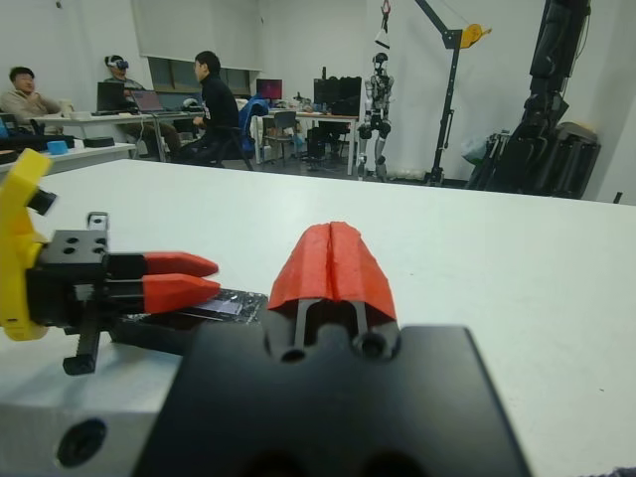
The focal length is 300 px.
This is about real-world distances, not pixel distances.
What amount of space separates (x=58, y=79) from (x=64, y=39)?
37.8 cm

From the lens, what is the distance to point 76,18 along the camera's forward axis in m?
2.649

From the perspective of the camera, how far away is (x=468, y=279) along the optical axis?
0.323 meters

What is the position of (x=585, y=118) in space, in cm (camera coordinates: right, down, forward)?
(224.4, -120.6, 252.7)

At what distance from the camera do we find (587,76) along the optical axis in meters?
2.398

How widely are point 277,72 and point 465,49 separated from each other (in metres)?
2.490

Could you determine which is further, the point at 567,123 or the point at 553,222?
the point at 567,123

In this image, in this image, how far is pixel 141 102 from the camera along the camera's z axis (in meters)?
2.743

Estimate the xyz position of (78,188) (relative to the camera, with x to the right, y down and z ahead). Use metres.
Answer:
(-0.495, -0.137, 0.582)

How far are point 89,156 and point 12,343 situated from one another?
1.093 m

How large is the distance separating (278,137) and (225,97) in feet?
3.615

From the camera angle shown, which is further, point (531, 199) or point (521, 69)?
point (521, 69)

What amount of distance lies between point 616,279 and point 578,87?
3157 millimetres

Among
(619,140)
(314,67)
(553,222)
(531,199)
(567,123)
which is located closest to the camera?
(553,222)

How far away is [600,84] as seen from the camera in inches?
92.20

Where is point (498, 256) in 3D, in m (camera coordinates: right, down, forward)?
(0.214, -0.001, 0.372)

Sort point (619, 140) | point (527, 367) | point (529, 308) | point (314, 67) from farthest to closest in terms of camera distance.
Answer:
point (314, 67) → point (619, 140) → point (529, 308) → point (527, 367)

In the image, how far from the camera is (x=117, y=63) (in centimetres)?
299.5

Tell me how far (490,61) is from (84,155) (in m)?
3.167

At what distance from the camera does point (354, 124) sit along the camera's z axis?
3469 millimetres

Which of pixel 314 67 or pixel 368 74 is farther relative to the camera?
pixel 314 67

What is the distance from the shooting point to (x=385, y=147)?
3.302m

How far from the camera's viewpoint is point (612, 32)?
7.197 ft
